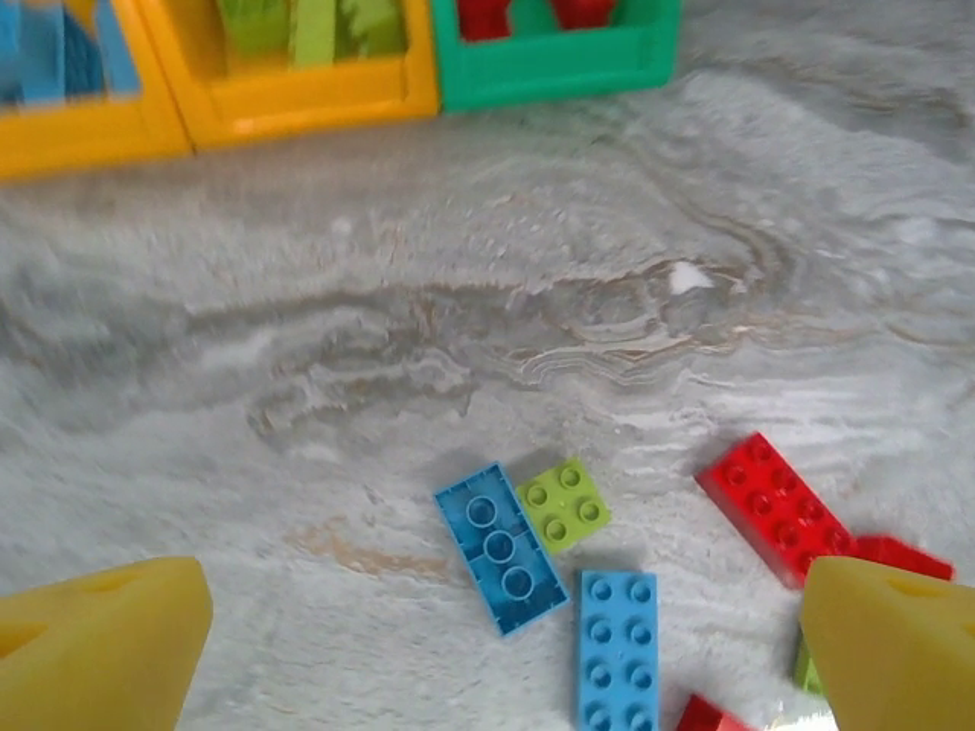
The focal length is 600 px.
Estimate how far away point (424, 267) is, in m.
0.303
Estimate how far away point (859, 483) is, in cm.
28.1
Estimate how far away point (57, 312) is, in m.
0.288
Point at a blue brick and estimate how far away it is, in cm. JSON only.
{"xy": [512, 571], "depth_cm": 24.7}
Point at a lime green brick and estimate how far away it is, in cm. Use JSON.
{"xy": [567, 510], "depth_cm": 25.3}
